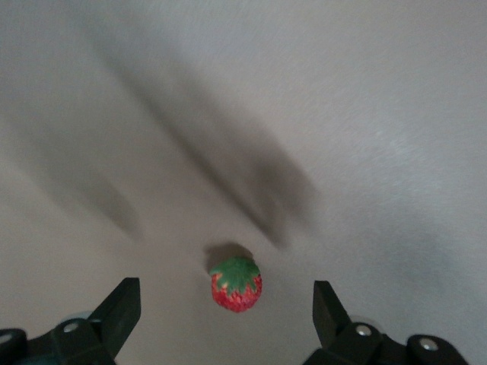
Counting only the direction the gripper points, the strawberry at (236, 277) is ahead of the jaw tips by 0.5in.
